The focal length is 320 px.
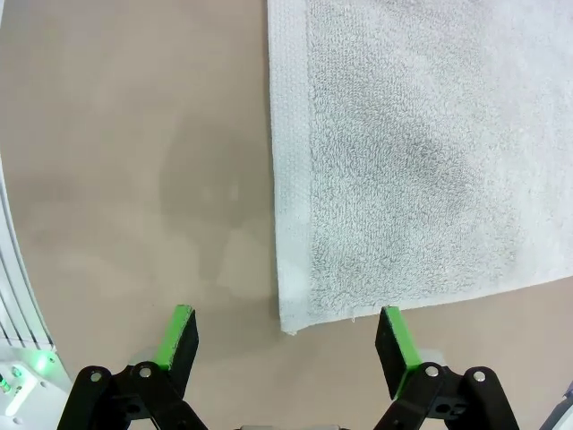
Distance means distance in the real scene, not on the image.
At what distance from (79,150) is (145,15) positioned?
7.0 centimetres

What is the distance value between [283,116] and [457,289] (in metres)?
0.15

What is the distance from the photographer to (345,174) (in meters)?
0.15

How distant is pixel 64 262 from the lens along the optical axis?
148mm

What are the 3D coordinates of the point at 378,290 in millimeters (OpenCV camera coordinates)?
(51, 39, 176)

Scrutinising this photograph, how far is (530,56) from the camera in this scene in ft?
0.46

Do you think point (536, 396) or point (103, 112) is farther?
point (536, 396)

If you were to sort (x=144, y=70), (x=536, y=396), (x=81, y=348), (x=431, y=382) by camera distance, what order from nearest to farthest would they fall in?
(x=431, y=382)
(x=144, y=70)
(x=81, y=348)
(x=536, y=396)

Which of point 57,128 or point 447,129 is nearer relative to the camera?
point 57,128

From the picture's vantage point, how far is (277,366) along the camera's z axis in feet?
0.61

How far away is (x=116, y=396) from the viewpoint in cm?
8.0

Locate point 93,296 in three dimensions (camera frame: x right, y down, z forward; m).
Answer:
(-0.109, 0.041, 0.156)

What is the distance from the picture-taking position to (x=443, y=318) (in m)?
0.19

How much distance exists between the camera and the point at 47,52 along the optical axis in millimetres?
111

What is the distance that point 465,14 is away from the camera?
12.9 centimetres

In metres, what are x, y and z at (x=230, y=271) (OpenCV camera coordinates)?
(-0.029, 0.025, 0.161)

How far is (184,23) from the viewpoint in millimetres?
120

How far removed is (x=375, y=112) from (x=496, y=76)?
81 millimetres

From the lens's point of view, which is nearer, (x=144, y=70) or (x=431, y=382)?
(x=431, y=382)

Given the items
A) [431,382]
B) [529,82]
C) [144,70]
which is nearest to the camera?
[431,382]

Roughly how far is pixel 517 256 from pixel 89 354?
294 mm

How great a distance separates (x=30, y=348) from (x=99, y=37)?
16.20 inches

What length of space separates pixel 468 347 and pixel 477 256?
8.2 centimetres
